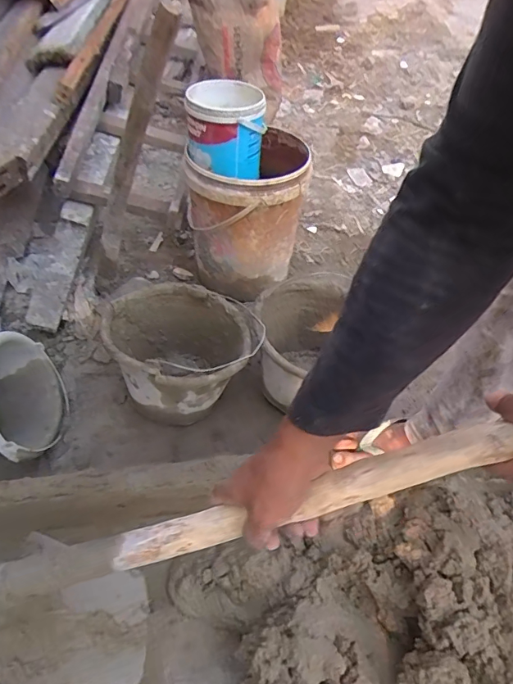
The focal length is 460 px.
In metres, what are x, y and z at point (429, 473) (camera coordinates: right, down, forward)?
(0.154, 0.118, 0.414)

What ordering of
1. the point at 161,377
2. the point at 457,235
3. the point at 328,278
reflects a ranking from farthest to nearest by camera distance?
the point at 328,278, the point at 161,377, the point at 457,235

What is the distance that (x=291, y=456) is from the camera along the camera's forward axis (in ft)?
1.367

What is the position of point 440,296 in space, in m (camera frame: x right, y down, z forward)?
(0.132, -0.032, 0.340)

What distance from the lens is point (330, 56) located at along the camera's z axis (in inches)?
100.37

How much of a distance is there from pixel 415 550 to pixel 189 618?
16.14 inches

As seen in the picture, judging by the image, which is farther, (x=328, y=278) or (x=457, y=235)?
(x=328, y=278)

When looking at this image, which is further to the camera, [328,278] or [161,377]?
[328,278]

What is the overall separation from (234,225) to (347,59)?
1919mm

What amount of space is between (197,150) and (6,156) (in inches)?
20.39

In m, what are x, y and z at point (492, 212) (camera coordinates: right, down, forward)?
(0.154, -0.085, 0.313)

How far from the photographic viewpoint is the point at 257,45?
1.680m

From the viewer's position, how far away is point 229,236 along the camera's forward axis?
1.129 m

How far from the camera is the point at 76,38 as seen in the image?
1.681 metres

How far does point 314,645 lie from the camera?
68.6 cm

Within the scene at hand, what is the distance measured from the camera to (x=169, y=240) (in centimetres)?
145.7

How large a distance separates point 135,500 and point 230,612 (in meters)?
0.254

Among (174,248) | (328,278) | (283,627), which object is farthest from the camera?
(174,248)

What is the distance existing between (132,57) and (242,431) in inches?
59.90

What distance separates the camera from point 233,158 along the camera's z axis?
1083 millimetres

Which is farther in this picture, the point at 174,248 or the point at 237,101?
the point at 174,248

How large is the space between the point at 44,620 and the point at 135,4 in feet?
7.900

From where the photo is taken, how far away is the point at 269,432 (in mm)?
1038
